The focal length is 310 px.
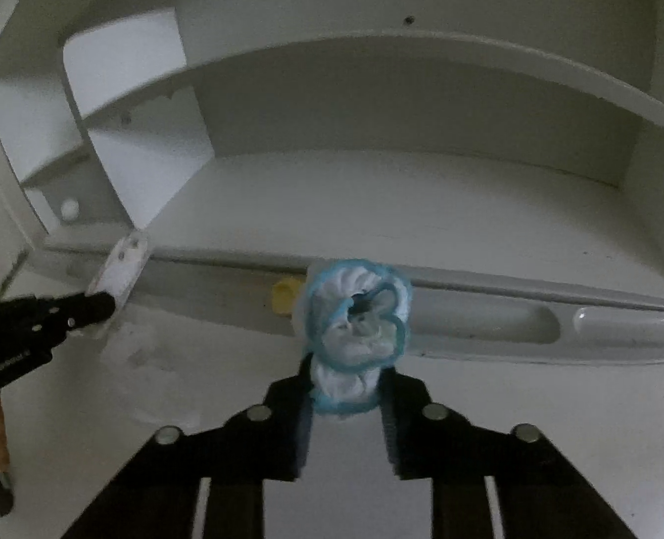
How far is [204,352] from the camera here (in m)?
0.142

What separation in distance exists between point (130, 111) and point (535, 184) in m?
0.360

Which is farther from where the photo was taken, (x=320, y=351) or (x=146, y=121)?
(x=146, y=121)

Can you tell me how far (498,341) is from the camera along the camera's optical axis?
0.121 meters

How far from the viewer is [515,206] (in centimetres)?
18.1

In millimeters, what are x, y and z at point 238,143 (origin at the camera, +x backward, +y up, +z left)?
(-299, 137, 102)

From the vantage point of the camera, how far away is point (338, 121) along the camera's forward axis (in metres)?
0.257

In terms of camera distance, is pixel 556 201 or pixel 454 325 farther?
pixel 556 201

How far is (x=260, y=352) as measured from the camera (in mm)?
138

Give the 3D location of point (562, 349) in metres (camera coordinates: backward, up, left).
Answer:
(-0.110, -0.036, -0.108)

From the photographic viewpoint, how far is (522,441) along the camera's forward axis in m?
0.056

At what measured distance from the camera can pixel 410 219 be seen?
0.603 ft

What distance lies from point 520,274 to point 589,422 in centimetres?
8.6

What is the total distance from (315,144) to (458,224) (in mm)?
165

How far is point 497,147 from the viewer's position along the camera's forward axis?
0.746 ft

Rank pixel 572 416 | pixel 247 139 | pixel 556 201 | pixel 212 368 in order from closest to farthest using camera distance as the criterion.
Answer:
pixel 572 416 < pixel 212 368 < pixel 556 201 < pixel 247 139

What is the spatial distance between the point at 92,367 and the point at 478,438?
0.210m
